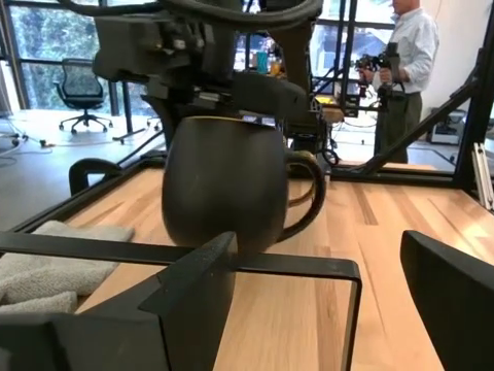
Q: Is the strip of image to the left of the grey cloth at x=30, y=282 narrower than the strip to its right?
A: yes
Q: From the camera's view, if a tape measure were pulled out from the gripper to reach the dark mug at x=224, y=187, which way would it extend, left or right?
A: left
